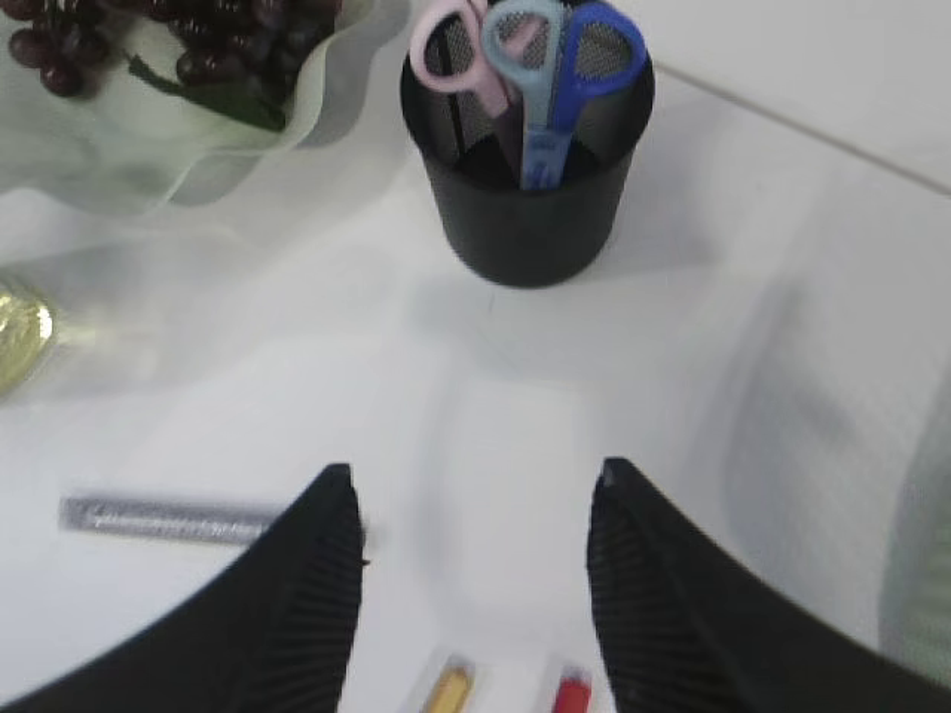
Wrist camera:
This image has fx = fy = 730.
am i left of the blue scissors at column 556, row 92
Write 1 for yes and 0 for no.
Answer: 1
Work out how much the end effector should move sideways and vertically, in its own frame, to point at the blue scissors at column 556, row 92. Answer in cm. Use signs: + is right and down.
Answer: (3.1, -4.4)
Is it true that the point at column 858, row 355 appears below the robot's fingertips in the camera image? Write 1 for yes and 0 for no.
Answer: 0
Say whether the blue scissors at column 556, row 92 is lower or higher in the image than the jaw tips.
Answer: higher
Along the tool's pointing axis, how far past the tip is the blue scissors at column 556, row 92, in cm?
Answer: 15.0
